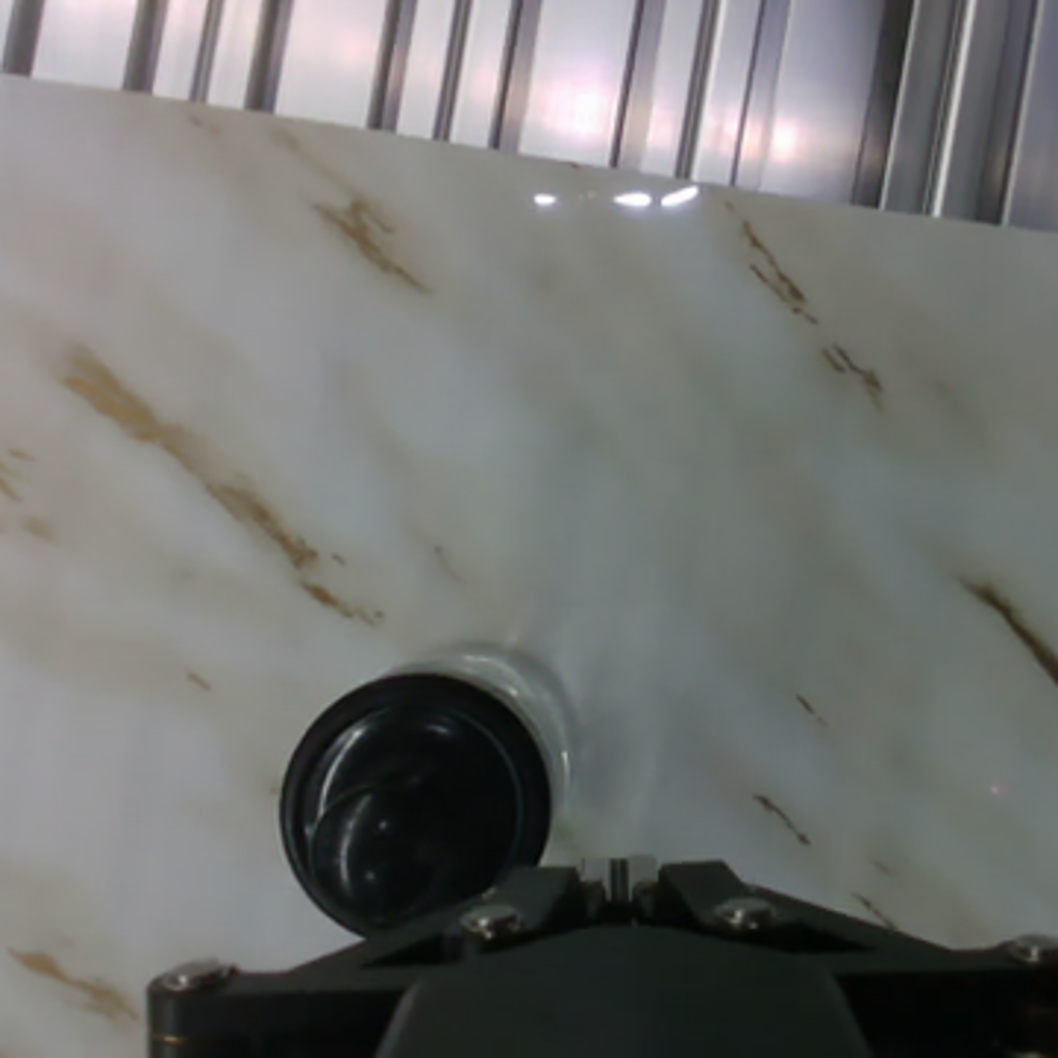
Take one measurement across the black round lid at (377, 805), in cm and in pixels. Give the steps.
Real size: about 6.3 cm
Edge pixels: (282, 841), (535, 746)
Size in pixels = sqrt((535 - 282)^2 + (841 - 746)^2) = 270 px
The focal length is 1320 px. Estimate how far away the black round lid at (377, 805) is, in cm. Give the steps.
Depth = focal length * real size / size in pixels = 1320 * 6.3 / 270 = 30.8 cm
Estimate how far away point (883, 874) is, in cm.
43.0
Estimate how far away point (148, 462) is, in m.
0.432
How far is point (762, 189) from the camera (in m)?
0.439
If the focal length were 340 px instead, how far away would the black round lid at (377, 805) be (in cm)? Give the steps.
Depth = focal length * real size / size in pixels = 340 * 6.3 / 270 = 7.9 cm
